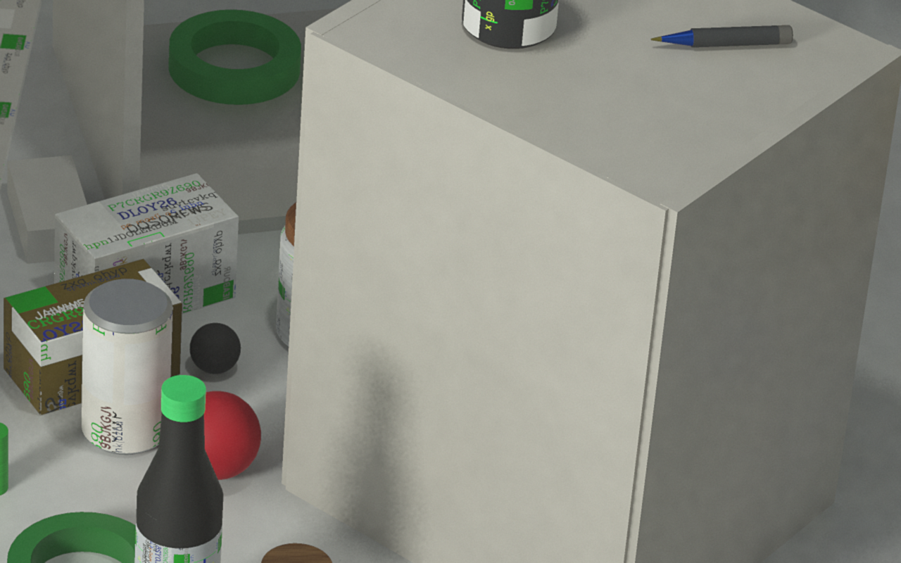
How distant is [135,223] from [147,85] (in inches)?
11.99

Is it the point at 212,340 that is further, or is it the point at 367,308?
the point at 212,340

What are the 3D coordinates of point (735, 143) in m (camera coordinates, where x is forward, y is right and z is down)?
(2.677, 0.191, -0.093)

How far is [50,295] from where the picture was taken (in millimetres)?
3051

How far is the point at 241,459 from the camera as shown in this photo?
2.963 meters

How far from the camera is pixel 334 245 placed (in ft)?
9.296

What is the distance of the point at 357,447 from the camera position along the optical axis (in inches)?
114.73

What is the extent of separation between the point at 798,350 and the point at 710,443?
107 millimetres

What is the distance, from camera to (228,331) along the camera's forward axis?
308.2 cm

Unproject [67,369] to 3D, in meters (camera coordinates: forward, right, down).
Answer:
(3.030, -0.291, 0.067)

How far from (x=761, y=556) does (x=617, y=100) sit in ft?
1.390

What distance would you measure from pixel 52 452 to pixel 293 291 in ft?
0.824

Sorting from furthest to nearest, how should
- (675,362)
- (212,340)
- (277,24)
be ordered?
(277,24)
(212,340)
(675,362)

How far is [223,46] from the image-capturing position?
345.3 cm

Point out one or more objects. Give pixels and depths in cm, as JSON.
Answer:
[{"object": "marker", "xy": [731, 36], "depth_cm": 276.6}]

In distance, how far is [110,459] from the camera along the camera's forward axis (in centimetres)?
300.5

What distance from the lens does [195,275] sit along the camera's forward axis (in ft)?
10.315

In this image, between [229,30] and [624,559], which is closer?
[624,559]
